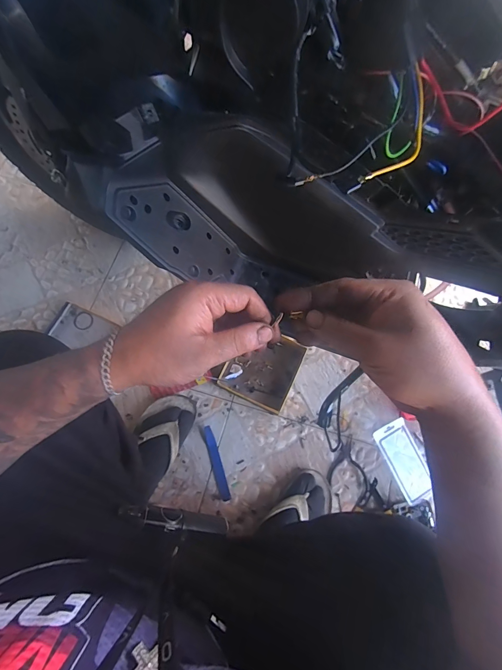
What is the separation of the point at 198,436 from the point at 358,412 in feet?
1.267

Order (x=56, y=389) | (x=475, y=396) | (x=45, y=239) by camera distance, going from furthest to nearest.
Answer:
(x=45, y=239), (x=56, y=389), (x=475, y=396)

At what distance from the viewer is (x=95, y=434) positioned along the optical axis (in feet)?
1.214

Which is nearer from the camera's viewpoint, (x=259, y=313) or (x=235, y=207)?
(x=259, y=313)

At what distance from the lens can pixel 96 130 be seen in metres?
0.330

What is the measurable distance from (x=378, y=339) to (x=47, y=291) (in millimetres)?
854

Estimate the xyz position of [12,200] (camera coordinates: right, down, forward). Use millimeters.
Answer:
(-652, -368, 896)

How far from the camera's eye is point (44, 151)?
0.649 meters

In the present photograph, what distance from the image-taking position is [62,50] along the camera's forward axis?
0.289 metres

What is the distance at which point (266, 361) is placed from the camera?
32.07 inches

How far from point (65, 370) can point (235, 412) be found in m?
0.580

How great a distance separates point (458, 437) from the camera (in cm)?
22.1

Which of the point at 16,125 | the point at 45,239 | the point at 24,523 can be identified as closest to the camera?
the point at 24,523

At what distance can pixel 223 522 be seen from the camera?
0.378m

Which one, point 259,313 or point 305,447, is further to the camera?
point 305,447

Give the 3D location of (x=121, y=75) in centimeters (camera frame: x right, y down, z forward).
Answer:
(-12.4, -24.7, 31.3)

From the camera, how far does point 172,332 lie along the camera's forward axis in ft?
0.760

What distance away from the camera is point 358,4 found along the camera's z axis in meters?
0.267

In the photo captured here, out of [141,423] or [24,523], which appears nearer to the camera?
[24,523]

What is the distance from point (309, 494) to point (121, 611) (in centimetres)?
50.0

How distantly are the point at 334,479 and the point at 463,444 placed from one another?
59.6 centimetres

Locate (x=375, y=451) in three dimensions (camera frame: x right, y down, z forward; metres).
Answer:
(0.293, 0.276, 0.776)

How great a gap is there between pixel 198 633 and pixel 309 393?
0.557m
